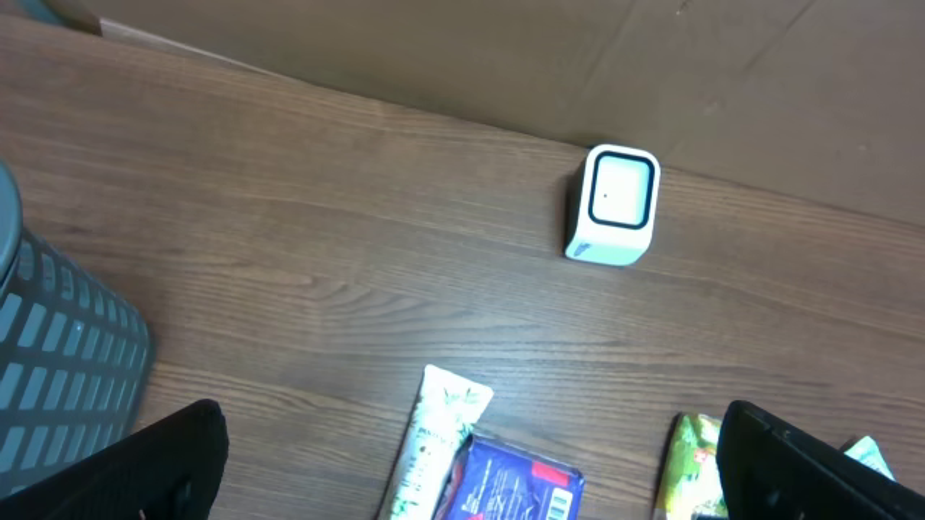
what's the side-to-side gap from the fingers to the grey plastic basket located at (75,340)

Around 27.8 cm left.

How far in the gripper's pointing direction does the grey plastic basket located at (75,340) lie beyond the fingertips?

Approximately 20.1 cm.

